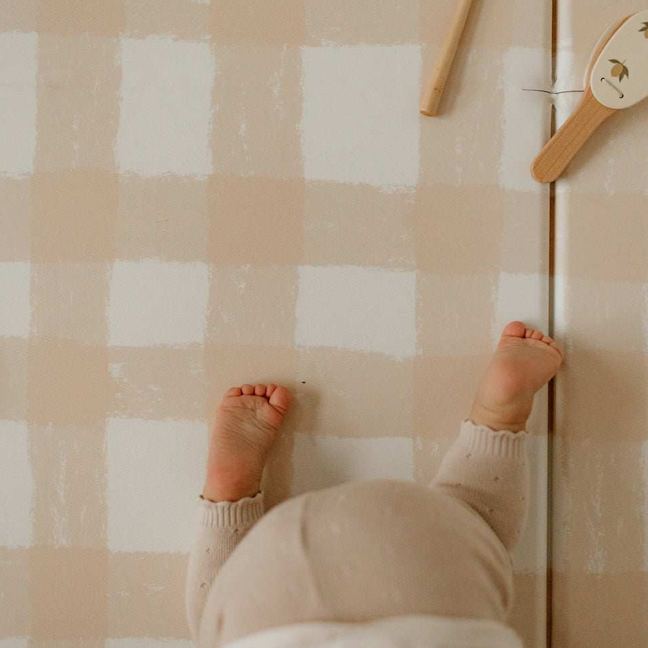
A grasp on the wooden rattle handle seen at (569, 138) requires a jaw opening of about 2.3 cm.
In actual size, the bigger of the ribbed knit cuff seen at (492, 441) and the wooden rattle handle seen at (569, 138) is the wooden rattle handle.
The distance between the lens and the wooden rattle handle seen at (569, 138) is 52.5 cm.
